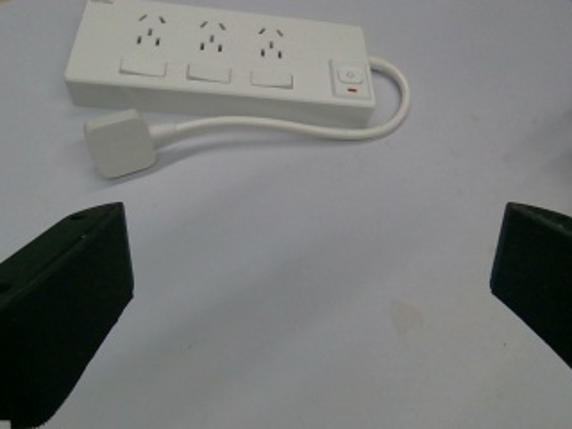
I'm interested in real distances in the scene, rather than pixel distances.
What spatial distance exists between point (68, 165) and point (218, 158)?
0.316ft

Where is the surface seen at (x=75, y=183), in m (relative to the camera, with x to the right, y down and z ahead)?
(-0.133, -0.020, 0.246)

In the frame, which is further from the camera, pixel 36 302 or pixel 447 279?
pixel 447 279

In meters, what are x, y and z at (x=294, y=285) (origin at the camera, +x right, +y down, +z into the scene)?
(0.005, 0.043, 0.236)

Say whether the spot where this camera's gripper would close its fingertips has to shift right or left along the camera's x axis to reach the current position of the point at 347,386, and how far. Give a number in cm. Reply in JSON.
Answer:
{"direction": "right", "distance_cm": 2.4}

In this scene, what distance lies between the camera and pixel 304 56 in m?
0.291

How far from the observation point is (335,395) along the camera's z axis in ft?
0.697

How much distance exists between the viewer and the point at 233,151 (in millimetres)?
272

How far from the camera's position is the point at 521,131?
1.072 ft

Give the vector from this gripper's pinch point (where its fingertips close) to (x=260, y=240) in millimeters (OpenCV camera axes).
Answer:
(-26, 14, 133)

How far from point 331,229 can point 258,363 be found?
9.5 cm

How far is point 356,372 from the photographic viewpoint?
0.720ft

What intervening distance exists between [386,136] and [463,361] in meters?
0.166

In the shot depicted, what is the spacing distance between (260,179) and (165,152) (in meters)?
0.067

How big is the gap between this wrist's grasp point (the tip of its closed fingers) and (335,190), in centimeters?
16.1

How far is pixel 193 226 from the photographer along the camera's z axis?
0.795 ft

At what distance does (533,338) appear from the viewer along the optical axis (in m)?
0.245

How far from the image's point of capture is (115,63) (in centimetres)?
26.1

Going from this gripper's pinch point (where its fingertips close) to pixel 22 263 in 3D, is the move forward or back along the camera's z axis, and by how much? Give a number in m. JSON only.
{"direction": "back", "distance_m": 0.044}

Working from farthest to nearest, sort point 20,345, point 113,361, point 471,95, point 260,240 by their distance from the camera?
point 471,95, point 260,240, point 113,361, point 20,345

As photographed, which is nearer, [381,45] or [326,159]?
[326,159]

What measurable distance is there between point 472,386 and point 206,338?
0.517 feet

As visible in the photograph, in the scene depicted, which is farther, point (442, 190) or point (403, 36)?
point (403, 36)

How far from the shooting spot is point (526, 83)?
0.356 metres

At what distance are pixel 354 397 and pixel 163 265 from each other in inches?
5.21

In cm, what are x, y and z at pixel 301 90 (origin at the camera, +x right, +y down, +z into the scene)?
(1.1, -8.8, 27.5)

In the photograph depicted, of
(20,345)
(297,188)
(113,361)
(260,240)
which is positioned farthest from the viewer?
(297,188)
